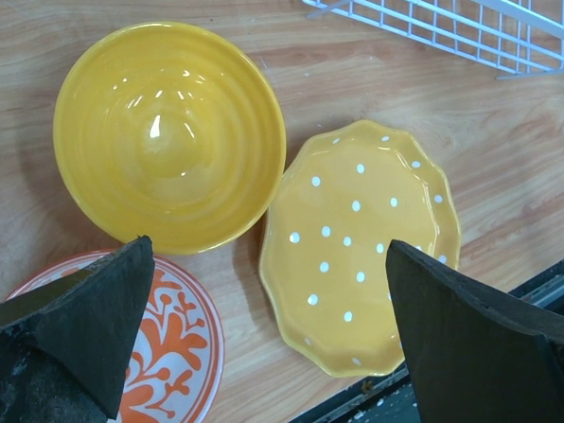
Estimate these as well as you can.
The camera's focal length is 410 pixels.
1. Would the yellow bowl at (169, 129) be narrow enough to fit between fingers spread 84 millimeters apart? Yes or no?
No.
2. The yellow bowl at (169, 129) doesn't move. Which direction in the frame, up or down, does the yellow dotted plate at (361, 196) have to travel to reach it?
Up.
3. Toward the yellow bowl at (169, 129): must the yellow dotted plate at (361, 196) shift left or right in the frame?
Left.
